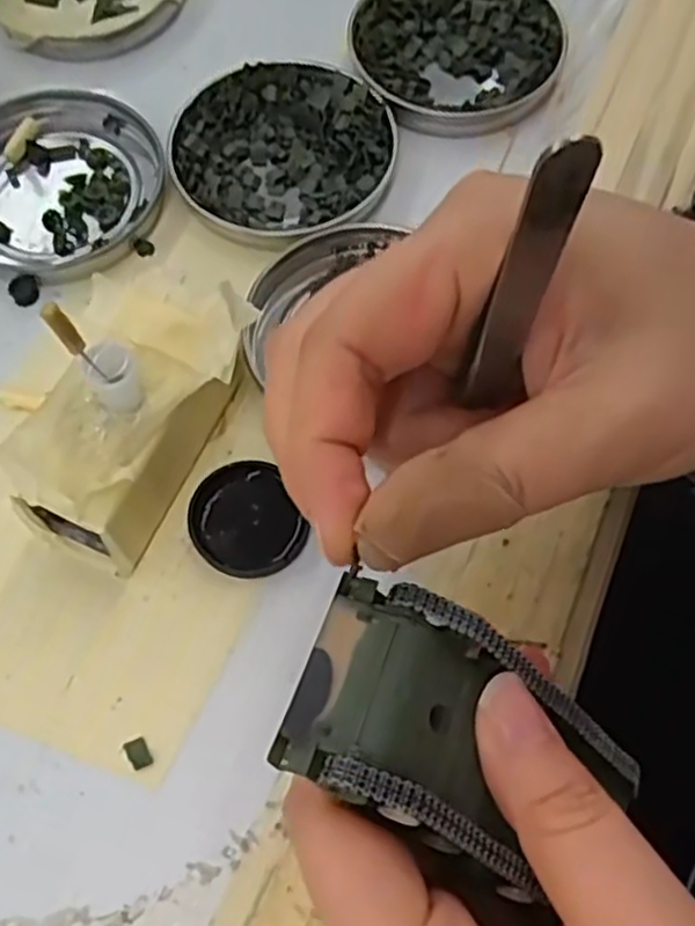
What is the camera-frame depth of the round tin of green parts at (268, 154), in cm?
29.3
